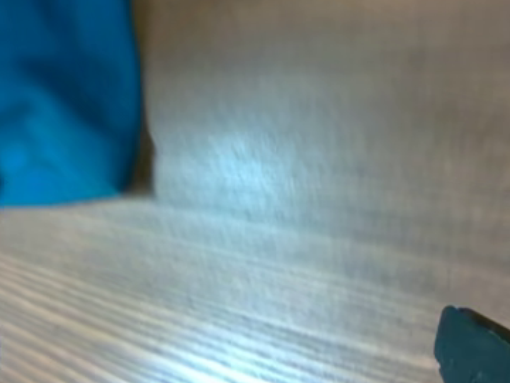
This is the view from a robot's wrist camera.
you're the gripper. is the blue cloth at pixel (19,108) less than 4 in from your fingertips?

No.

